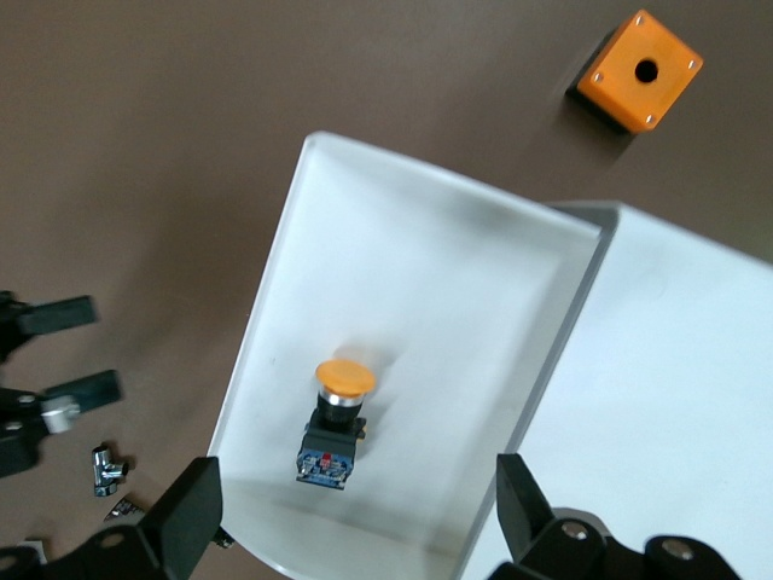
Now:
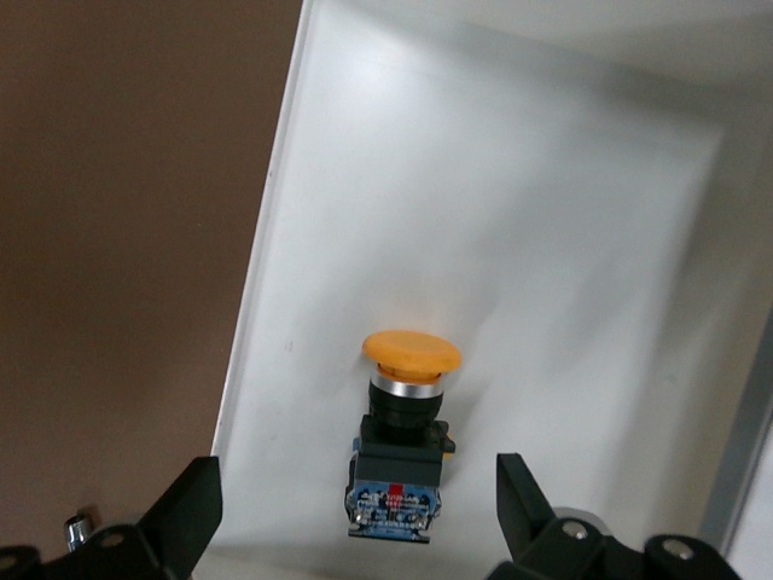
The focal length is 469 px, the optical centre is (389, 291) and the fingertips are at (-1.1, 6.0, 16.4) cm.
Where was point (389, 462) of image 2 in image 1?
[325, 440]
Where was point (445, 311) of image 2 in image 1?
[371, 352]
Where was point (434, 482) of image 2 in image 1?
[350, 455]
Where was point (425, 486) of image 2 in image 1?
[345, 456]
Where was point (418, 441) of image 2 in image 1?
[343, 430]
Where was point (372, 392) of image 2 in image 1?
[319, 398]
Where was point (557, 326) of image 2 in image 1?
[441, 369]
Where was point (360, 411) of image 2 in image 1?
[312, 406]
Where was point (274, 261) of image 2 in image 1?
[268, 309]
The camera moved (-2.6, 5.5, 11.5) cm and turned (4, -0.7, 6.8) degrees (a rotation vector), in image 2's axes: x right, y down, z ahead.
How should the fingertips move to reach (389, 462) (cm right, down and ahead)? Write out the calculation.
Same point in image 1: (325, 440)
Lens distortion: small, but there's too little parallax to triangulate reliably
Estimated depth ~ 17.5 cm
Right of the camera = (x - centre x) * depth / focal length = (389 - 389) * 17.5 / 469 = 0.0 cm
Down from the camera = (y - centre y) * depth / focal length = (462 - 291) * 17.5 / 469 = 6.4 cm
From the fingertips = (right, down, depth) - fingertips = (0.0, 6.4, 17.5) - (-1.1, 6.0, 16.4) = (1.1, 0.4, 1.1) cm
Between the fingers? maybe
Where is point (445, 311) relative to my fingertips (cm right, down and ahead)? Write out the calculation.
Same point in image 1: (371, 352)
Lens distortion: small
Corrected for the turn = (371, 352) rotated by (-4, 0.7, -6.8) degrees = (386, 387)
Disparity in y = 387 - 311 = 76 px
Pixels from centre = 387 - 291 = 96 px
Depth = (focal length * move down - pixels from centre * move ahead) / disparity = (469 * 5.5 - 96 * 11.5) / 76 = (2579.5 - 1104) / 76 = 1475.5 / 76 = 19.4 cm
Right of the camera = (x - centre x) * depth / focal length = (445 - 389) * 19.4 / 469 = 2.3 cm
Down from the camera = (y - centre y) * depth / focal length = (311 - 291) * 19.4 / 469 = 0.8 cm
From the fingertips = (right, down, depth) - fingertips = (2.3, 0.8, 19.4) - (-1.1, 6.0, 16.4) = (3.4, -5.2, 3.0) cm
Between the fingers? no
